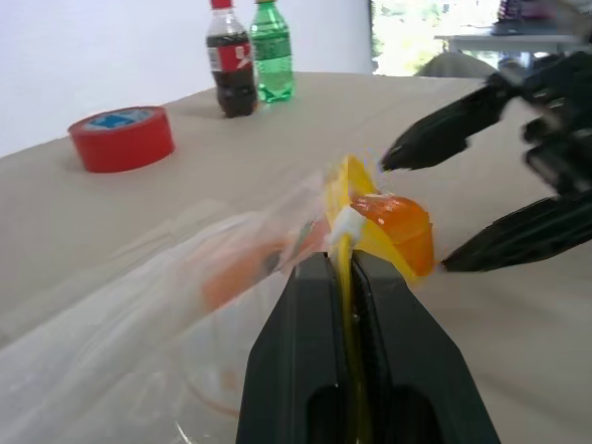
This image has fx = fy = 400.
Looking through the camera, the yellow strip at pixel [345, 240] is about 9.5 centimetres away.
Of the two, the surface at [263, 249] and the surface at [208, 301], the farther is the surface at [263, 249].
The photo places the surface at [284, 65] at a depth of 59.0 centimetres.
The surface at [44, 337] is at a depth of 21.2 centimetres.
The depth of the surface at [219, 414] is 15.9 centimetres.
